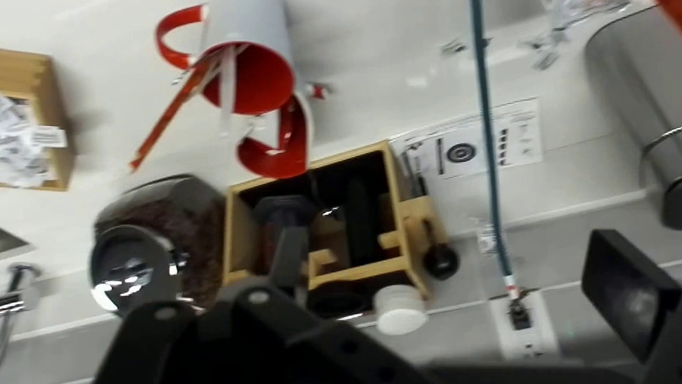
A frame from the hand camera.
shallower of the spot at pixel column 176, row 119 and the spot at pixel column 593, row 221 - the spot at pixel column 176, row 119
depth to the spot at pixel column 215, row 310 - 0.119 meters
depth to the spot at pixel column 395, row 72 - 0.621 meters
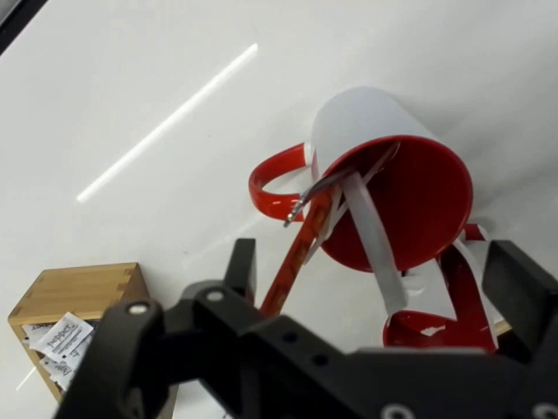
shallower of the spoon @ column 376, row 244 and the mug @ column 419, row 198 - the spoon
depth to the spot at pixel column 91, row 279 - 0.380 meters
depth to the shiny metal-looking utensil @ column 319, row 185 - 0.207 meters
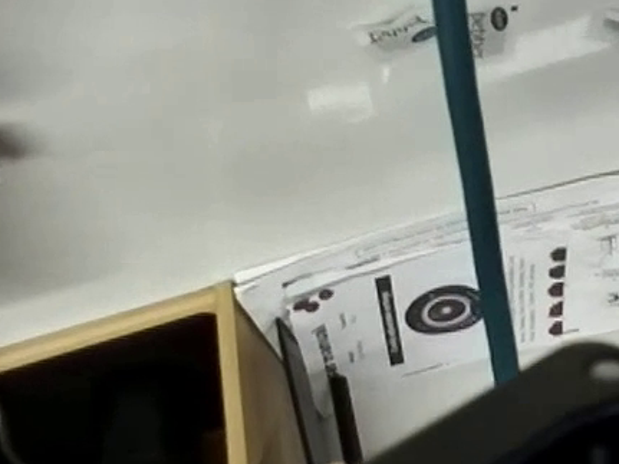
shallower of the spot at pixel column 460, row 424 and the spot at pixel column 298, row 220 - the spot at pixel column 460, row 424
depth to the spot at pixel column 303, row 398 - 0.570 meters
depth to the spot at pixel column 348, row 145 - 0.464 meters
